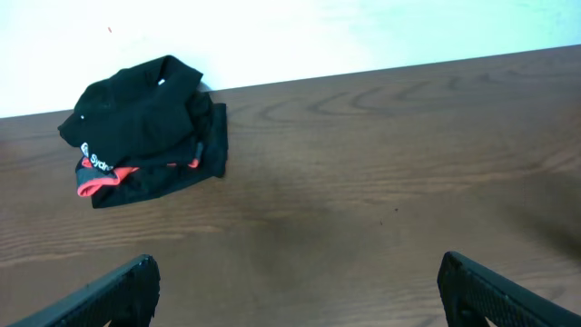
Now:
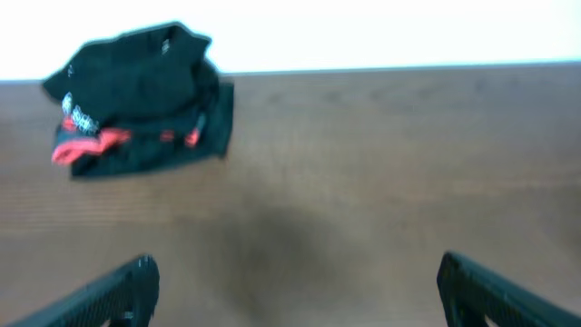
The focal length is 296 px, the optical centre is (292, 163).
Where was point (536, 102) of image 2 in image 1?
[507, 94]
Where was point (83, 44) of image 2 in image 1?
[89, 88]
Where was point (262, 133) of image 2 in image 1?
[255, 149]
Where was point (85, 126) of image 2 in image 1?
[103, 167]
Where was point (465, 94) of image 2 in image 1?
[440, 92]
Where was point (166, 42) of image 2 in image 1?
[161, 77]
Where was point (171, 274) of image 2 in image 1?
[187, 283]
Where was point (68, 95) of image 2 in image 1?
[84, 145]
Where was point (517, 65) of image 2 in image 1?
[492, 57]
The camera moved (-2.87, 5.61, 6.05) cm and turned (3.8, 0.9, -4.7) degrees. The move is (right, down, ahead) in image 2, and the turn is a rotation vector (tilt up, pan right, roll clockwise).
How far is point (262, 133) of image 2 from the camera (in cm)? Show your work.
Match in image 1: (255, 149)
Lens distortion: small
With the camera's turn undone = (255, 149) rotated by (-3.8, -0.9, 4.7) degrees = (251, 165)
Disparity in y = 165 - 133 = 32 px
Pixels from centre = 165 - 163 = 2 px
Depth = (focal length * move down - pixels from centre * move ahead) / disparity = (296 * 5.61 - 2 * 6.05) / 32 = (1660.56 - 12.1) / 32 = 1648.46 / 32 = 51.5 cm
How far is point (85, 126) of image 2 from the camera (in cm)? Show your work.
Match in image 1: (103, 167)
Lens distortion: small
With the camera's turn undone = (103, 167) rotated by (-3.8, -0.9, 4.7) degrees = (96, 171)
Disparity in y = 171 - 126 = 45 px
Pixels from centre = 171 - 163 = 8 px
Depth = (focal length * move down - pixels from centre * move ahead) / disparity = (296 * 5.61 - 8 * 6.05) / 45 = (1660.56 - 48.4) / 45 = 1612.16 / 45 = 35.8 cm
